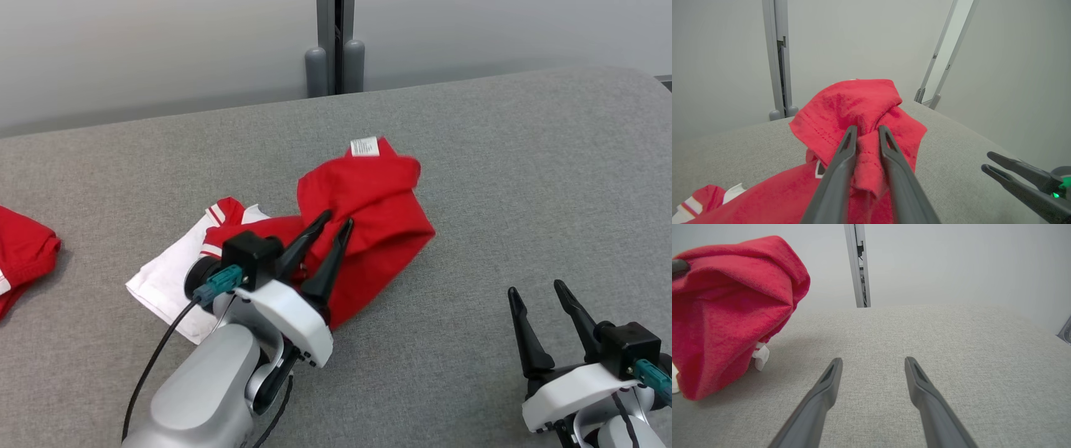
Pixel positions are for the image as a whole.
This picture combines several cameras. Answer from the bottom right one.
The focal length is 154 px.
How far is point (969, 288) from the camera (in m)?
0.617
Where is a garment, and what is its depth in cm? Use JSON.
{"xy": [728, 301], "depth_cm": 13.9}
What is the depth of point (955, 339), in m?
0.259
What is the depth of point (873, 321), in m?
0.329
